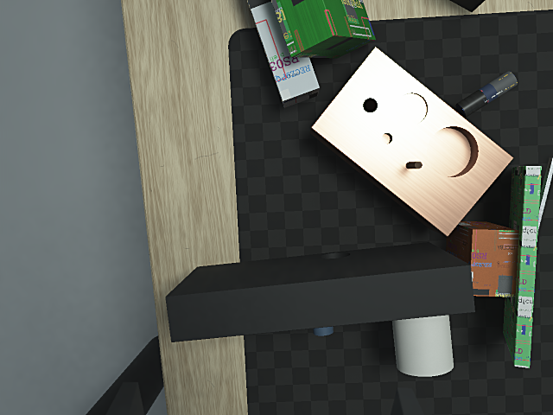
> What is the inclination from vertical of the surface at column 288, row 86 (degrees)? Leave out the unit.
90
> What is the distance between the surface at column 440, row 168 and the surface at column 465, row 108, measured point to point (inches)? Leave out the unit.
2.4
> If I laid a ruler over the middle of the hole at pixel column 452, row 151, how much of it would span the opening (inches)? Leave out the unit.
1.5
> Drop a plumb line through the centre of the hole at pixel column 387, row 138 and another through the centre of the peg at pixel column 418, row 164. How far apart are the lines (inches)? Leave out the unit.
1.1
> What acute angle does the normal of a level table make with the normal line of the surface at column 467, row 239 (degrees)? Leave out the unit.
89
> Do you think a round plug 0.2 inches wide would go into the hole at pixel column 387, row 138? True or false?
True.
